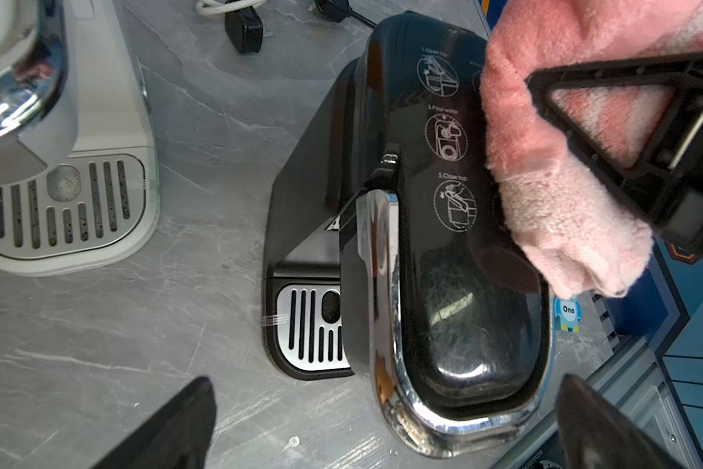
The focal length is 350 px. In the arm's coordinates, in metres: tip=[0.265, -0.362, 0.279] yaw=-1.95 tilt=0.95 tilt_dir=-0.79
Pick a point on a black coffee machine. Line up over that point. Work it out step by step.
Black coffee machine: pixel (439, 224)
Going straight down, the gripper lands at: (247, 358)
Gap right in the picture ≈ 0.036 m
Gap up in the picture ≈ 0.056 m
Picture right, in the arm's axes = (cos(yaw), sin(yaw)) = (cos(-1.95), sin(-1.95)) = (-0.370, -0.929)
Picture up, in the arm's axes = (-sin(yaw), cos(yaw)) = (0.929, -0.370)
Move = gap right · picture right + gap up · picture up = 0.036 · (-0.370, -0.929) + 0.056 · (0.929, -0.370) = (0.039, -0.054) m
Goal = tip + move = (0.265, -0.362) + (0.039, -0.054) = (0.304, -0.416) m
Length of the move = √(0.039² + (-0.054)²) = 0.067 m
Lined up before moving (within 0.02 m)? 0.067 ≥ 0.02, so no
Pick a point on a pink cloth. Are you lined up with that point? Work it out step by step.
Pink cloth: pixel (575, 116)
Going straight down, the gripper lands at: (247, 358)
Gap right in the picture ≈ 0.093 m
Gap up in the picture ≈ 0.105 m
Picture right, in the arm's axes = (cos(yaw), sin(yaw)) = (cos(-1.95), sin(-1.95)) = (-0.370, -0.929)
Picture up, in the arm's axes = (-sin(yaw), cos(yaw)) = (0.929, -0.370)
Move = gap right · picture right + gap up · picture up = 0.093 · (-0.370, -0.929) + 0.105 · (0.929, -0.370) = (0.063, -0.125) m
Goal = tip + move = (0.265, -0.362) + (0.063, -0.125) = (0.328, -0.487) m
Length of the move = √(0.063² + (-0.125)²) = 0.140 m
Lined up (within 0.02 m)? 0.140 ≥ 0.02, so no
